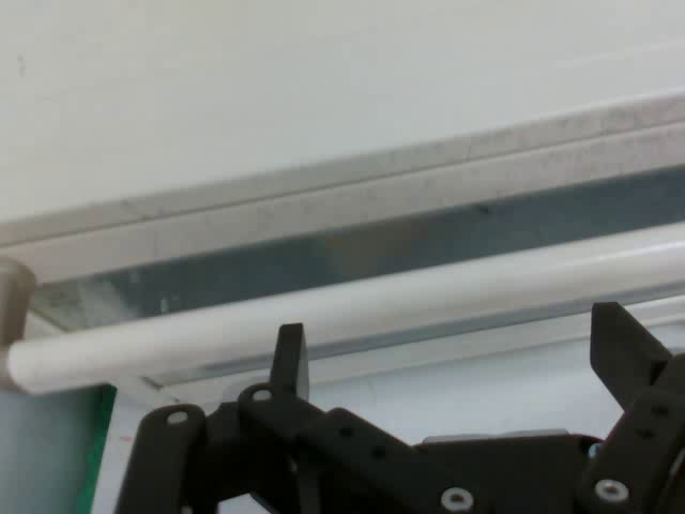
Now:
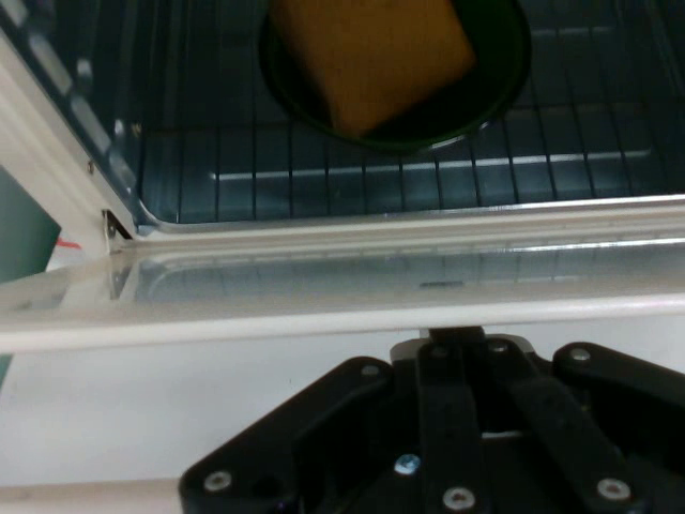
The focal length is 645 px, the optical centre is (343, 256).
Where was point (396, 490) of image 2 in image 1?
on the gripper
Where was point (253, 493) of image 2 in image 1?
on the gripper
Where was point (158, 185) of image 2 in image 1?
hidden
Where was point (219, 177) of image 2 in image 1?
hidden
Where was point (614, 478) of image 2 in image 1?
on the gripper
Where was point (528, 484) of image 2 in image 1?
on the gripper
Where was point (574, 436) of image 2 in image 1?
on the gripper
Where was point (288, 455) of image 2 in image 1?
on the gripper
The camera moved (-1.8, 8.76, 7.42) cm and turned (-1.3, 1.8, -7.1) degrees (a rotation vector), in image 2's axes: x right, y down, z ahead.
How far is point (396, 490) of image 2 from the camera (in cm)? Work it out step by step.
In image 1: it moves with the camera, so can't triangulate
Depth by eye ~ 10.5 cm
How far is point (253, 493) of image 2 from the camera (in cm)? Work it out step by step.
In image 1: it moves with the camera, so can't triangulate
Depth by eye ~ 10.5 cm
